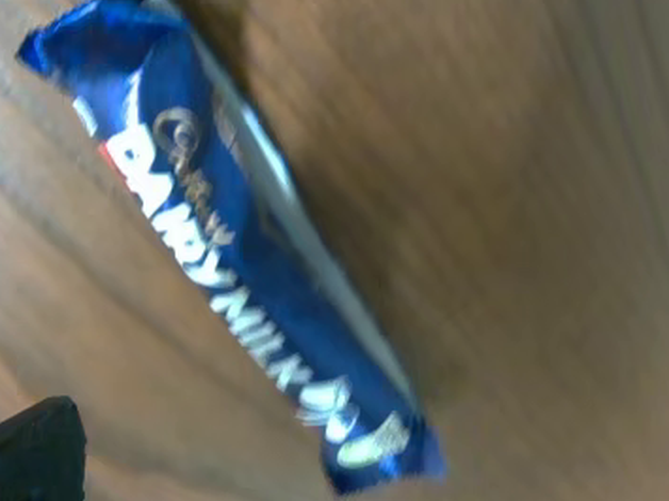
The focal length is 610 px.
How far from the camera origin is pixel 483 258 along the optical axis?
0.191 metres

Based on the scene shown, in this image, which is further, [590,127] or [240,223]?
[590,127]

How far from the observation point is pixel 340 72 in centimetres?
15.9

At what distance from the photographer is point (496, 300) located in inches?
7.76

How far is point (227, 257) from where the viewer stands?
14.0cm

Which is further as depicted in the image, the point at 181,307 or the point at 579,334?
the point at 579,334

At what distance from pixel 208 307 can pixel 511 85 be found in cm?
10.7

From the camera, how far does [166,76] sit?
5.05 inches

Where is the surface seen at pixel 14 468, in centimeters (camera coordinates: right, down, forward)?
(-4.2, 2.9, 8.5)

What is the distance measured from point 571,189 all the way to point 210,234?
0.384 ft

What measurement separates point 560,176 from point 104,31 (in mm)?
135

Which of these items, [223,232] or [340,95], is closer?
[223,232]

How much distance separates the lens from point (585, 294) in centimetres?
20.6

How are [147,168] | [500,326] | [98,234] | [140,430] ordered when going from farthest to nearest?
[500,326] → [140,430] → [98,234] → [147,168]

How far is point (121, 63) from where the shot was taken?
126 millimetres

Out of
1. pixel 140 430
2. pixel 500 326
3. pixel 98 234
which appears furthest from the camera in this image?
pixel 500 326

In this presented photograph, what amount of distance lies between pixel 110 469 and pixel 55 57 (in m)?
0.117

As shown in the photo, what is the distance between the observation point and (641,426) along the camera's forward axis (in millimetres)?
236

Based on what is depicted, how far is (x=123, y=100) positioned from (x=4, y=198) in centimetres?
4.7

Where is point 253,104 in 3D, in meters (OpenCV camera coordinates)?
(-0.021, -0.038, 0.157)

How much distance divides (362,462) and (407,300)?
0.160ft

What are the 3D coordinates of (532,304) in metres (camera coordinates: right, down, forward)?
(0.066, 0.018, 0.202)

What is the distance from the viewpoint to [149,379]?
17.6 centimetres
